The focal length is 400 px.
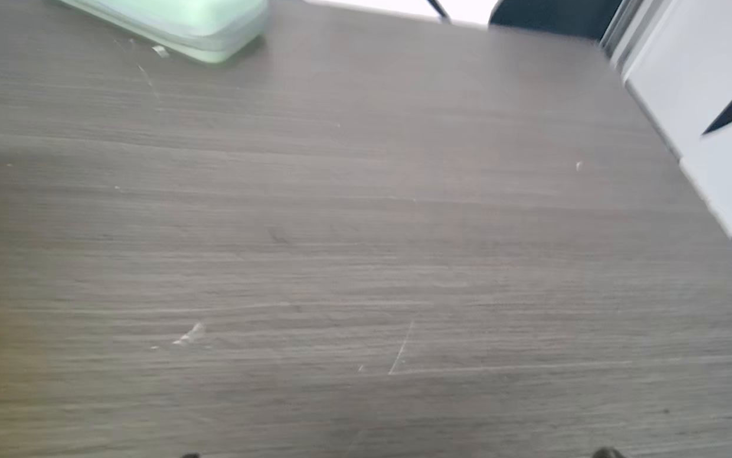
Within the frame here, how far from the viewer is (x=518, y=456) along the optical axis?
15.4 centimetres

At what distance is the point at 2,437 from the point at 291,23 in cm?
32.8

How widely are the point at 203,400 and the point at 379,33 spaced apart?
1.062 ft

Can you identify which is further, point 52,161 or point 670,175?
point 670,175

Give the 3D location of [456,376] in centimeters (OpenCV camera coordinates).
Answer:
(4.1, 6.2, 17.3)

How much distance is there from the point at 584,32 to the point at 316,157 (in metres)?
0.36

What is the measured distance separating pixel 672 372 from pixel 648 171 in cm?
16.8

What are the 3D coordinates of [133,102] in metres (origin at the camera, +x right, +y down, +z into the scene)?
(-0.143, -0.074, 0.266)

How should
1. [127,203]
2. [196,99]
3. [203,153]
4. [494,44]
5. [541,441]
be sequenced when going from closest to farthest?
[541,441], [127,203], [203,153], [196,99], [494,44]

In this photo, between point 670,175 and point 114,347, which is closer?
point 114,347

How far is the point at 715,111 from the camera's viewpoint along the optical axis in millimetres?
314

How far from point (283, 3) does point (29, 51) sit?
0.642 feet

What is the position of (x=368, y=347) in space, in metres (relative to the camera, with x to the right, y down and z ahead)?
(0.002, 0.050, 0.178)

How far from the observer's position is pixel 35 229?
0.20 meters

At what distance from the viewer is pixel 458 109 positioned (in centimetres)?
30.6

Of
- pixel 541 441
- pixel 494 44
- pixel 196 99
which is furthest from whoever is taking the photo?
pixel 494 44

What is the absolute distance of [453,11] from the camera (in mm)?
407

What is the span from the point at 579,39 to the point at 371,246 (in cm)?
37.4

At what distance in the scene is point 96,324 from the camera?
17.6cm

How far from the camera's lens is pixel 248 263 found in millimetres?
199

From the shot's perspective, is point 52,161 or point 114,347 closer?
point 114,347

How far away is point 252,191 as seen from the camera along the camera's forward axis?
22.8cm

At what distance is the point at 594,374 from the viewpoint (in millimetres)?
180
